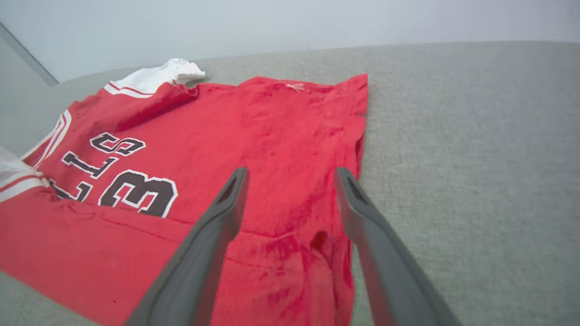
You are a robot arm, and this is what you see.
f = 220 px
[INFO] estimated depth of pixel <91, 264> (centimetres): 16.0
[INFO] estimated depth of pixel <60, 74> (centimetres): 78.6
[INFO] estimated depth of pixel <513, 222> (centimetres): 12.9
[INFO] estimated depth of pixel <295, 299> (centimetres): 12.1
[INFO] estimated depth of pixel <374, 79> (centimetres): 25.0
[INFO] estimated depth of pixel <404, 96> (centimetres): 22.1
